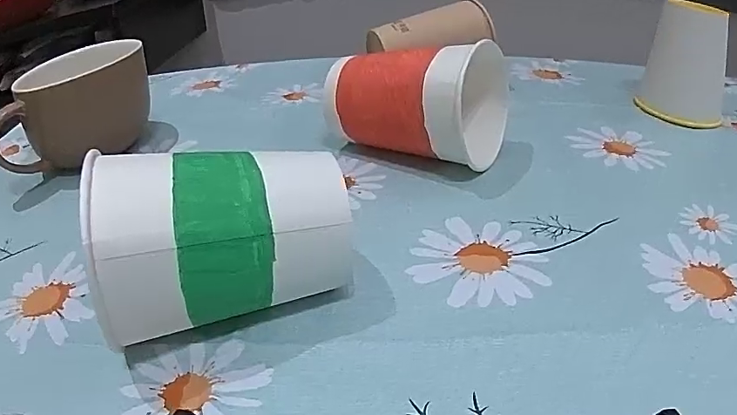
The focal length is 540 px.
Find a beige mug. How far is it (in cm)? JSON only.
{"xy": [83, 99], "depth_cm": 27.2}
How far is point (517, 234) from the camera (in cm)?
24.7
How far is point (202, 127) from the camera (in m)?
0.353
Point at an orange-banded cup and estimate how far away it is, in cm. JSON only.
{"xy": [436, 104], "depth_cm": 25.4}
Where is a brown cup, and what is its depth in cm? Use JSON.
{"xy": [450, 24], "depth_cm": 37.3}
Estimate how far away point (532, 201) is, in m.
0.269
